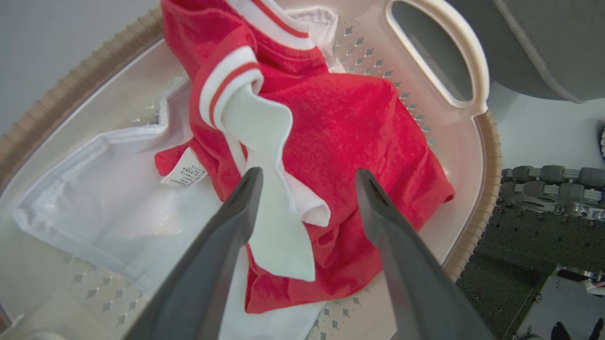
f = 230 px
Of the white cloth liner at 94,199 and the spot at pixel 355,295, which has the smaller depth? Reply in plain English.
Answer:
The nearer one is the white cloth liner at 94,199.
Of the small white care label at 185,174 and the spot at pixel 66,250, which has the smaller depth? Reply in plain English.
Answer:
The nearer one is the spot at pixel 66,250.
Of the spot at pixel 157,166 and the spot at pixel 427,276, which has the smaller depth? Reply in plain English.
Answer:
The nearer one is the spot at pixel 427,276.
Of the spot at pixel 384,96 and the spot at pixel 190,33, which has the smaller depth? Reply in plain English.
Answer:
The nearer one is the spot at pixel 190,33.
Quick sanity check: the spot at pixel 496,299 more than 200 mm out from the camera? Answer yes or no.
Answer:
Yes.
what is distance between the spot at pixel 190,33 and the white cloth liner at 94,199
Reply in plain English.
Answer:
~116 mm
